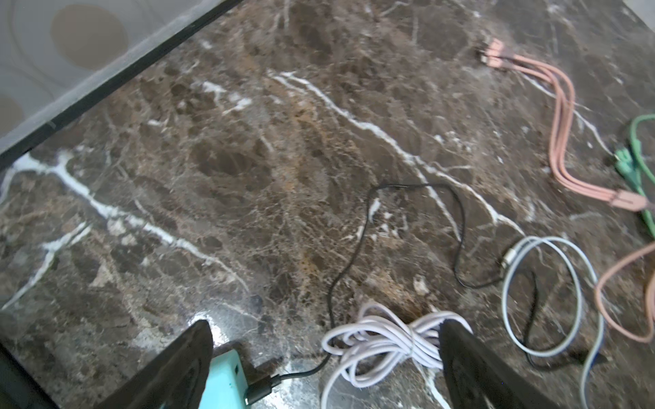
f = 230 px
What distance separates the point at (485, 29) from the point at (593, 218)? Give it in centimetres. No need to be exact. Digits only.
23
Can you tell me whether the point at (184, 236) or the point at (593, 218) is closer to the camera?
point at (184, 236)
Depth estimate for the point at (485, 29), please. Give it in centimetres. No need to be exact. Digits only.
26
Distance of the point at (182, 82) from the lens? Give it in centimetres. No need to be exact. Digits only.
20
